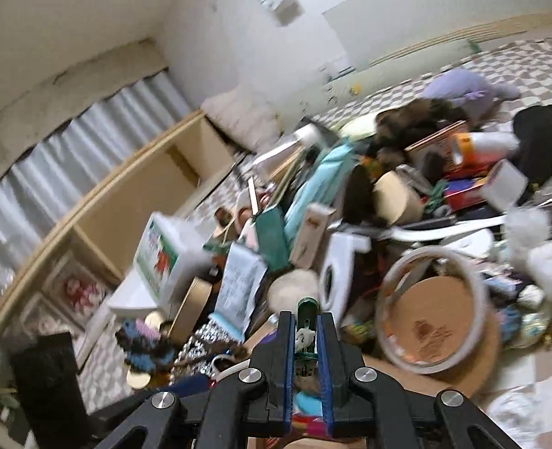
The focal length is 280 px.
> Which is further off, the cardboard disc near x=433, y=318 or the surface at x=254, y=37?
surface at x=254, y=37
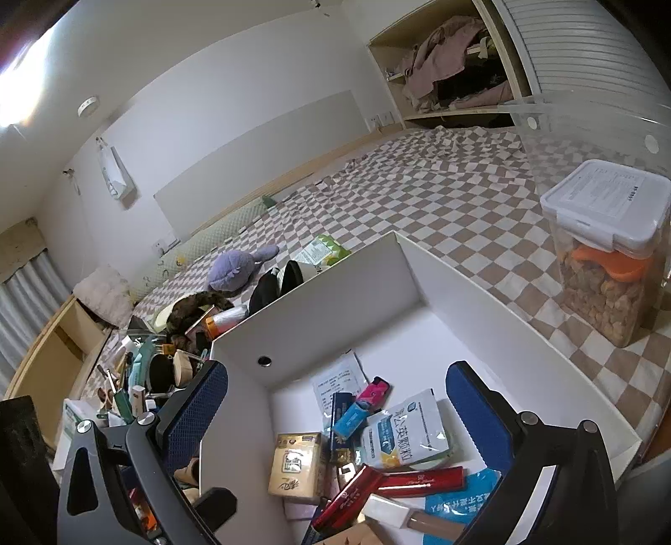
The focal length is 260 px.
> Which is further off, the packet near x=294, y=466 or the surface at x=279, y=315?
surface at x=279, y=315
